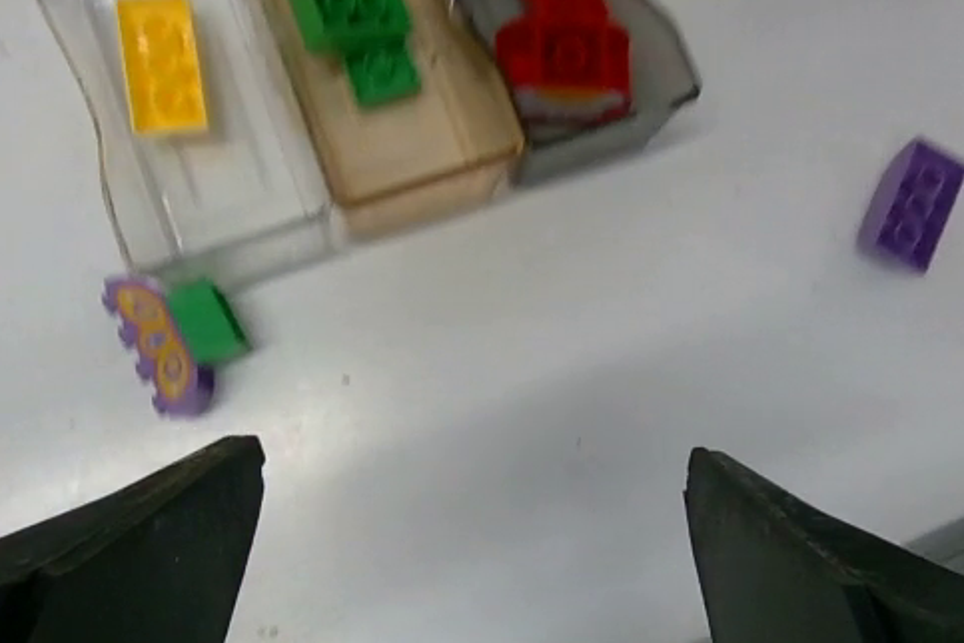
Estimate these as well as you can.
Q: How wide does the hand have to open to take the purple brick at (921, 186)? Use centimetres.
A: 3.7 centimetres
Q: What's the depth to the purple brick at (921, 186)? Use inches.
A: 15.2 inches
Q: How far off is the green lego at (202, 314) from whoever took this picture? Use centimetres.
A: 32.4 centimetres
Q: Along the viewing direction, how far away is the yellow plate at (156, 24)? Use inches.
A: 13.3 inches
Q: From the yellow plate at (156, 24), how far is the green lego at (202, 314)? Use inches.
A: 5.2 inches
